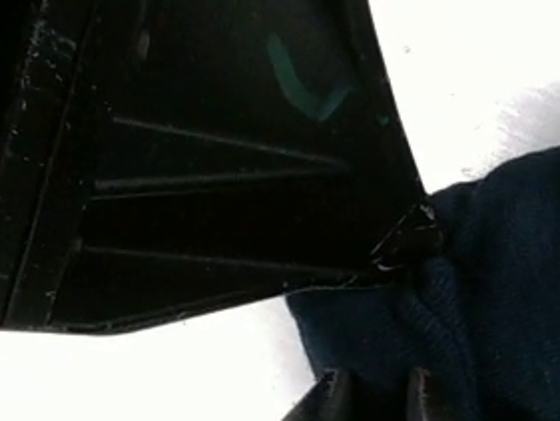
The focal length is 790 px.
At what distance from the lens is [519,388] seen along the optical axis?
136 mm

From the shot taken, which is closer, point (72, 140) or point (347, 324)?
point (72, 140)

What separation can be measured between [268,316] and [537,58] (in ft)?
0.268

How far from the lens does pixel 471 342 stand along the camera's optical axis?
0.144 meters

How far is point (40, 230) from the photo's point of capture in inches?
3.78

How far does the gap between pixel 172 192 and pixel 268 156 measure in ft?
0.050

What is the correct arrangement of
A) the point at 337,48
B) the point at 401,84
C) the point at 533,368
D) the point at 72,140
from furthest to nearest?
the point at 401,84 > the point at 533,368 > the point at 337,48 > the point at 72,140

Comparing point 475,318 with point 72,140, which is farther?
point 475,318

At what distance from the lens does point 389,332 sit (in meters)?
0.147

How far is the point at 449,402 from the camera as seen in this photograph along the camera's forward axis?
0.124 meters

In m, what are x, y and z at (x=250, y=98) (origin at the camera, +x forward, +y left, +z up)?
(0.113, 0.004, 0.015)

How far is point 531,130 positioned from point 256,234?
2.62 inches

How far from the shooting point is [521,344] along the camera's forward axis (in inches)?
5.46

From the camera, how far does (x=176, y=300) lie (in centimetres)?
12.0

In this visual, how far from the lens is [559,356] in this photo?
0.134m

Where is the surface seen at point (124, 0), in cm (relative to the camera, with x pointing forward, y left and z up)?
(8.2, 1.5, 2.0)

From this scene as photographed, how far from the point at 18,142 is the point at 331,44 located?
0.045 m

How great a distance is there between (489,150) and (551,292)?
0.122 ft

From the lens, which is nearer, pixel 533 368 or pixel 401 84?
pixel 533 368

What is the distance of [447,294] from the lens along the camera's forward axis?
14.6 centimetres

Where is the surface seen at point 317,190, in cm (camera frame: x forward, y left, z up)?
(12.9, -0.6, 0.3)

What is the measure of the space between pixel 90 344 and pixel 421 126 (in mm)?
100

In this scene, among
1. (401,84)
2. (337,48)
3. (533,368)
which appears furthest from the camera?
(401,84)
